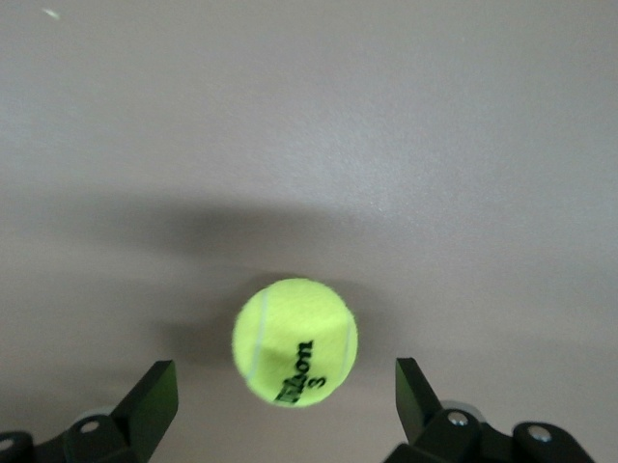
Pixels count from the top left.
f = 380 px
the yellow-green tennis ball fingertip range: 2.6 centimeters.
